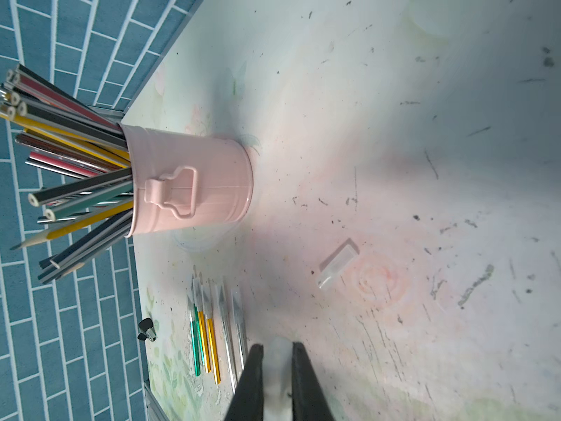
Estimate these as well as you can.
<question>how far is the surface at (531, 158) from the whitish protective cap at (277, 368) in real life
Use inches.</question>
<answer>5.7</answer>
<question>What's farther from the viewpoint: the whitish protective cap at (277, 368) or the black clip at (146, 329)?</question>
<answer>black clip</answer>
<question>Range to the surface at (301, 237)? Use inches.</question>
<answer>8.5</answer>
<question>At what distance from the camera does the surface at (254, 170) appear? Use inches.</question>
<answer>10.0</answer>
